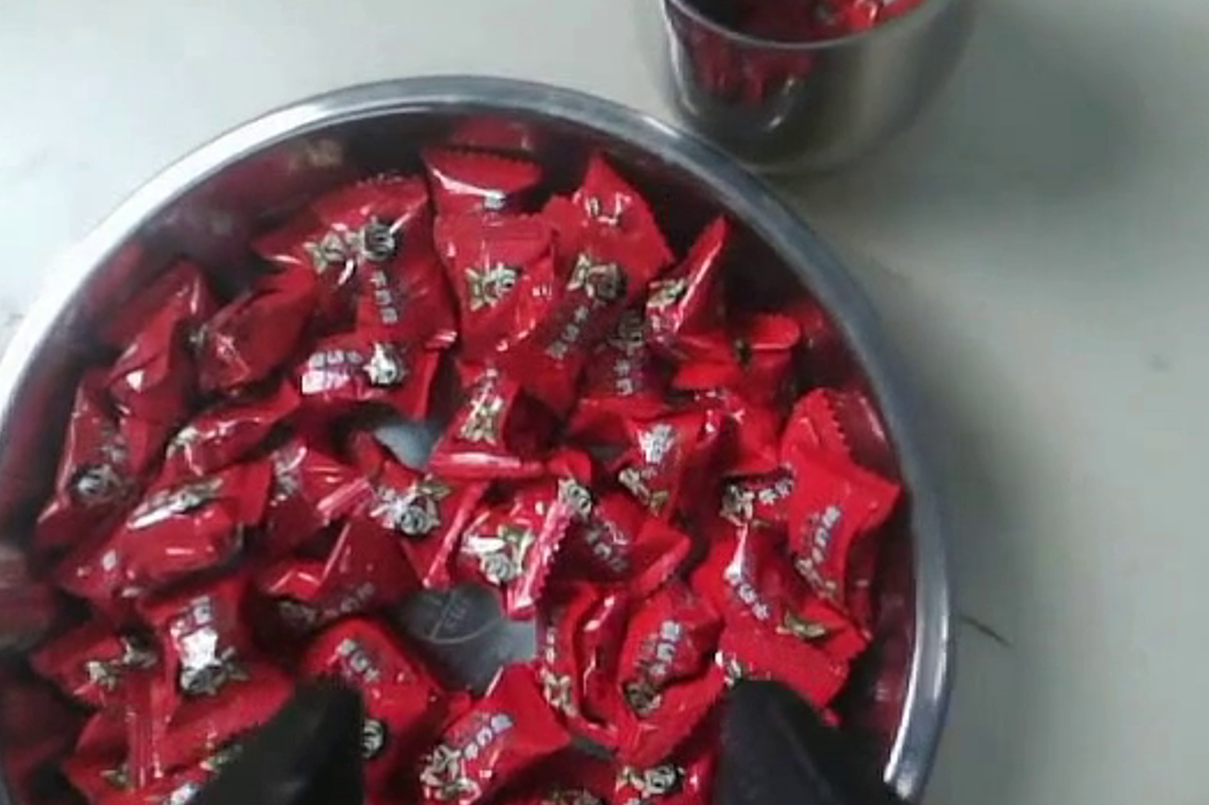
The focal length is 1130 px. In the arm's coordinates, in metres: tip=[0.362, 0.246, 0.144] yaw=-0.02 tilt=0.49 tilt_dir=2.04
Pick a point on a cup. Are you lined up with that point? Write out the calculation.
Cup: pixel (829, 68)
Going straight down, the gripper lands at: (685, 642)
Error right in the picture ~ 0.031 m
Error up in the picture ~ 0.113 m
Picture right, in the arm's axes = (cos(yaw), sin(yaw)) = (cos(-0.02), sin(-0.02)) = (1.000, -0.020)
Picture up, in the arm's axes = (-sin(yaw), cos(yaw)) = (0.020, 1.000)
Move = error right * picture right + error up * picture up = 0.031 * (1.000, -0.020) + 0.113 * (0.020, 1.000) = (0.033, 0.112) m
New position = tip + move = (0.362, 0.246) + (0.033, 0.112) = (0.395, 0.358) m
Length of the move = sqrt(0.033**2 + 0.112**2) = 0.117 m
Lined up (within 0.02 m)? 0.117 >= 0.02, so no
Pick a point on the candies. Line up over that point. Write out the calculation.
Candies: pixel (485, 527)
Going straight down, the gripper lands at: (685, 642)
Error right in the picture ~ -0.048 m
Error up in the picture ~ 0.025 m
Picture right, in the arm's axes = (cos(yaw), sin(yaw)) = (cos(-0.02), sin(-0.02)) = (1.000, -0.020)
Picture up, in the arm's axes = (-sin(yaw), cos(yaw)) = (0.020, 1.000)
Move = error right * picture right + error up * picture up = -0.048 * (1.000, -0.020) + 0.025 * (0.020, 1.000) = (-0.048, 0.026) m
New position = tip + move = (0.362, 0.246) + (-0.048, 0.026) = (0.314, 0.272) m
Length of the move = sqrt((-0.048)**2 + 0.026**2) = 0.055 m
Lined up before moving (within 0.02 m)? 0.055 >= 0.02, so no
